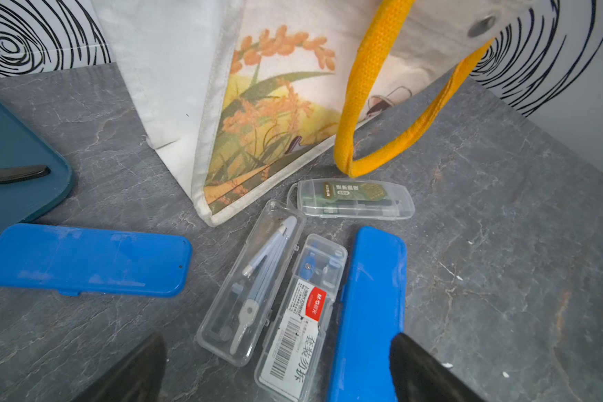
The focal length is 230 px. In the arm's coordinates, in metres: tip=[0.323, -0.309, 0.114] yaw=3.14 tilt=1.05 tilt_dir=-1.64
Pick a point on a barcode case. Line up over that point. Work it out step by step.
Barcode case: pixel (303, 318)
Where the gripper would land: (265, 353)
Error right in the image ~ 0.030 m
Error up in the image ~ 0.023 m
Image right, in the arm's axes = (cos(yaw), sin(yaw)) = (cos(3.14), sin(3.14)) = (-1.000, 0.002)
Image up, in the arm's axes = (-sin(yaw), cos(yaw)) = (-0.002, -1.000)
Move = error right * image right + error up * image up = 0.030 * (-1.000, 0.002) + 0.023 * (-0.002, -1.000) = (-0.030, -0.023) m
New position = tip + move = (0.323, -0.309) + (-0.030, -0.023) = (0.293, -0.332) m
Length of the move = sqrt((-0.030)**2 + (-0.023)**2) = 0.038 m
Lined up to begin with (within 0.02 m)? 0.038 >= 0.02, so no
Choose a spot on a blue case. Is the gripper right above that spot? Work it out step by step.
Blue case: pixel (367, 314)
Where the gripper would land: (265, 353)
Error right in the image ~ 0.085 m
Error up in the image ~ 0.026 m
Image right, in the arm's axes = (cos(yaw), sin(yaw)) = (cos(3.14), sin(3.14)) = (-1.000, 0.002)
Image up, in the arm's axes = (-sin(yaw), cos(yaw)) = (-0.002, -1.000)
Move = error right * image right + error up * image up = 0.085 * (-1.000, 0.002) + 0.026 * (-0.002, -1.000) = (-0.085, -0.026) m
New position = tip + move = (0.323, -0.309) + (-0.085, -0.026) = (0.238, -0.335) m
Length of the move = sqrt((-0.085)**2 + (-0.026)**2) = 0.089 m
Lined up (within 0.02 m)? 0.089 >= 0.02, so no
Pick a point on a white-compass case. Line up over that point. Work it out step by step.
White-compass case: pixel (251, 283)
Where the gripper would land: (265, 353)
Error right in the image ~ -0.013 m
Error up in the image ~ 0.050 m
Image right, in the arm's axes = (cos(yaw), sin(yaw)) = (cos(3.14), sin(3.14)) = (-1.000, 0.002)
Image up, in the arm's axes = (-sin(yaw), cos(yaw)) = (-0.002, -1.000)
Move = error right * image right + error up * image up = -0.013 * (-1.000, 0.002) + 0.050 * (-0.002, -1.000) = (0.013, -0.050) m
New position = tip + move = (0.323, -0.309) + (0.013, -0.050) = (0.336, -0.359) m
Length of the move = sqrt(0.013**2 + (-0.050)**2) = 0.052 m
Lined up to begin with (within 0.02 m)? 0.052 >= 0.02, so no
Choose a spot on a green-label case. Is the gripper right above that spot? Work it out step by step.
Green-label case: pixel (353, 199)
Where the gripper would land: (265, 353)
Error right in the image ~ 0.092 m
Error up in the image ~ 0.136 m
Image right, in the arm's axes = (cos(yaw), sin(yaw)) = (cos(3.14), sin(3.14)) = (-1.000, 0.002)
Image up, in the arm's axes = (-sin(yaw), cos(yaw)) = (-0.002, -1.000)
Move = error right * image right + error up * image up = 0.092 * (-1.000, 0.002) + 0.136 * (-0.002, -1.000) = (-0.092, -0.136) m
New position = tip + move = (0.323, -0.309) + (-0.092, -0.136) = (0.231, -0.445) m
Length of the move = sqrt((-0.092)**2 + (-0.136)**2) = 0.164 m
Lined up (within 0.02 m)? 0.164 >= 0.02, so no
